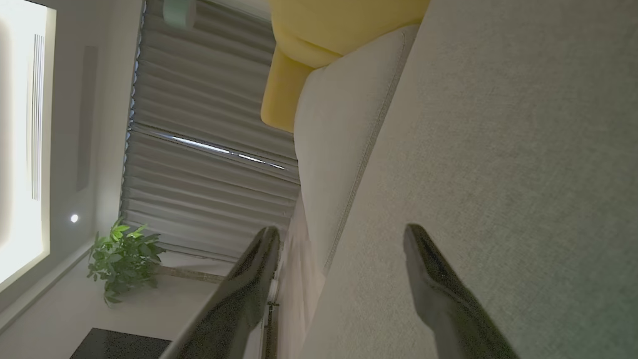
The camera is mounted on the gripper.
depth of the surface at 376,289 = 26.5 cm
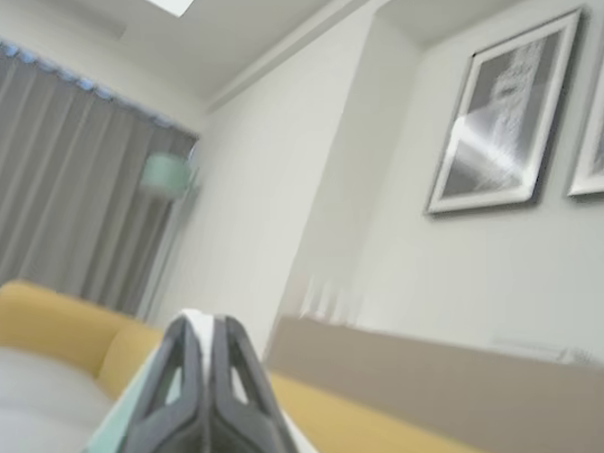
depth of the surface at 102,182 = 352.7 cm
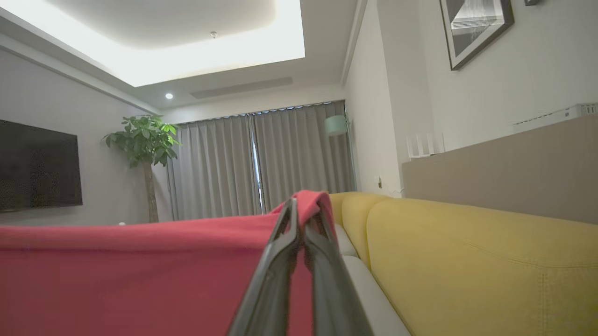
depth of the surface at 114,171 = 270.9 cm
